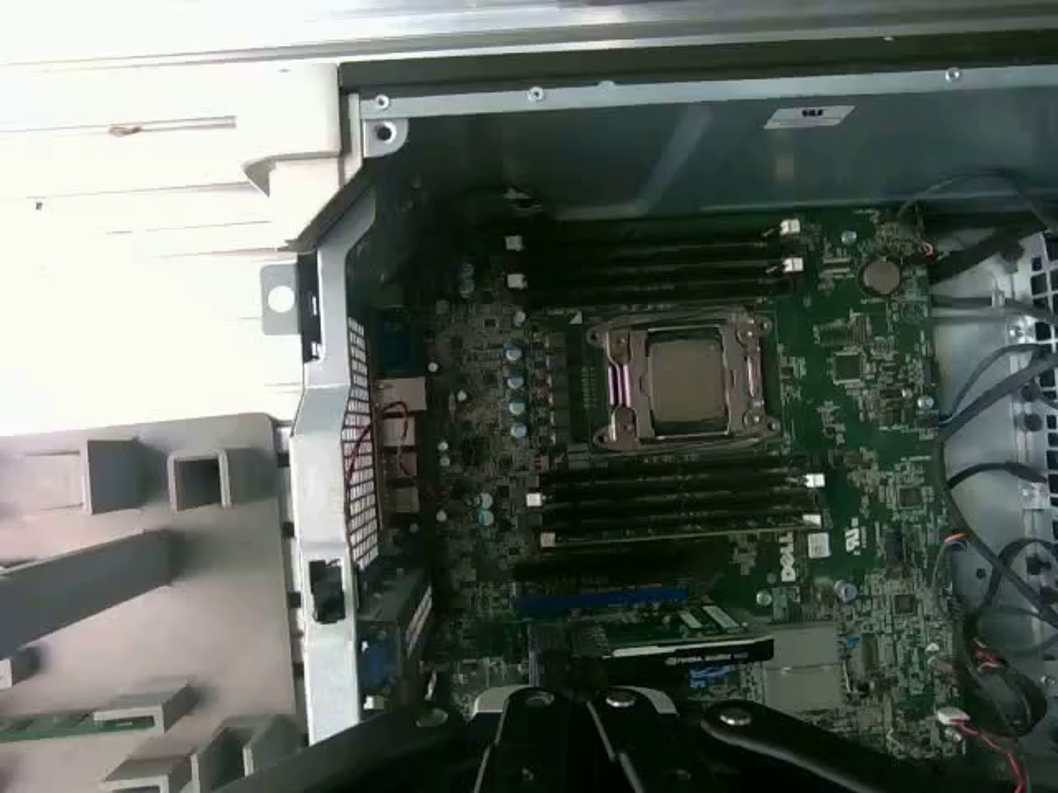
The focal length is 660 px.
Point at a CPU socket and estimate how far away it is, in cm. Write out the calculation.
Pixel: (685, 387)
Edges: (608, 386), (761, 374)
Size in the image = √((761 - 608)² + (386 - 374)²) = 153 px
Actual size ≈ 8.4 cm
Distance = focal length × actual size / size in the image = 660 × 8.4 / 153 = 36.2 cm
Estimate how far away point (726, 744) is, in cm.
10.8
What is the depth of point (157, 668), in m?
0.359
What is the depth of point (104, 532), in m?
0.361
